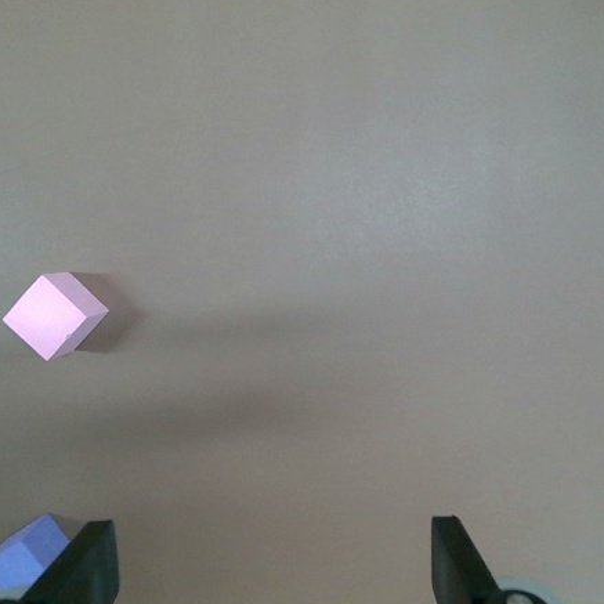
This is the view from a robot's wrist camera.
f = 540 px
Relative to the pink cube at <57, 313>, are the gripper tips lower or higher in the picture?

The gripper tips are lower in the picture.

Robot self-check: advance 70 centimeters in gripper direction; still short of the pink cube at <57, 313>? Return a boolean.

False

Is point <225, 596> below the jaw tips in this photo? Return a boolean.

True.

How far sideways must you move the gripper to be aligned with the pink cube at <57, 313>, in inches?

Estimate: 9.3 inches left.

